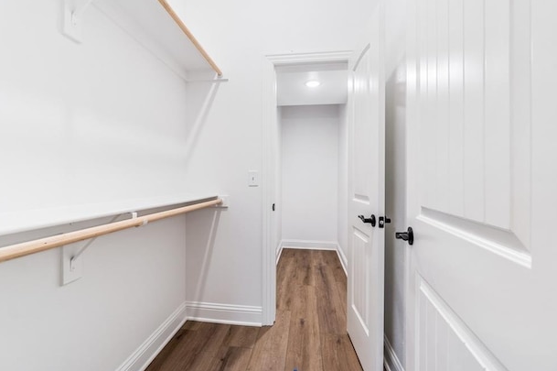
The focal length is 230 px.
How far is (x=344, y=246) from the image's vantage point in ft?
10.1

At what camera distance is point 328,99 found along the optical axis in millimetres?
3325

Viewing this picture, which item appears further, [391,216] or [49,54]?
[391,216]

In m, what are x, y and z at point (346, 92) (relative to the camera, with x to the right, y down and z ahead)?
(0.89, -1.20, 3.04)

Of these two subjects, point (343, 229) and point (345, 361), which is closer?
point (345, 361)

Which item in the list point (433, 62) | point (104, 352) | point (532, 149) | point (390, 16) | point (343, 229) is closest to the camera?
point (532, 149)

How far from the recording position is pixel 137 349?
4.35ft

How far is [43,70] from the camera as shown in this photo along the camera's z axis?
2.77 ft

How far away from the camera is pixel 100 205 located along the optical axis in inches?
39.6

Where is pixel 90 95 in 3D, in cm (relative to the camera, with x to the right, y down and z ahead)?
(-81, -39, 102)

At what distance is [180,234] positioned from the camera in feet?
5.90

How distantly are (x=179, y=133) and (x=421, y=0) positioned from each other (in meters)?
1.59

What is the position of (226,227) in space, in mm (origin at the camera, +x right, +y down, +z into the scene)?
(-405, 329, 1831)

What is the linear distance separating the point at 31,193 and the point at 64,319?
510 mm

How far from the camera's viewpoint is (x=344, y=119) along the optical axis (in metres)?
3.29

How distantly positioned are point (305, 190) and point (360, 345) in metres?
2.60

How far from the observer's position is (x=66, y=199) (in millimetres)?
916

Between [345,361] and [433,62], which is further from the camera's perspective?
[345,361]

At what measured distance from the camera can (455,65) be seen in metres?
0.56

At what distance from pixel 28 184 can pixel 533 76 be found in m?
1.32

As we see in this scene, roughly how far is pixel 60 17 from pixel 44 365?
4.23 feet

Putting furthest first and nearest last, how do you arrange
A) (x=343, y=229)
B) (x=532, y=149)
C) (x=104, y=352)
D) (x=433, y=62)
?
(x=343, y=229) > (x=104, y=352) > (x=433, y=62) > (x=532, y=149)

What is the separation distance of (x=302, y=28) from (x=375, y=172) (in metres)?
1.26
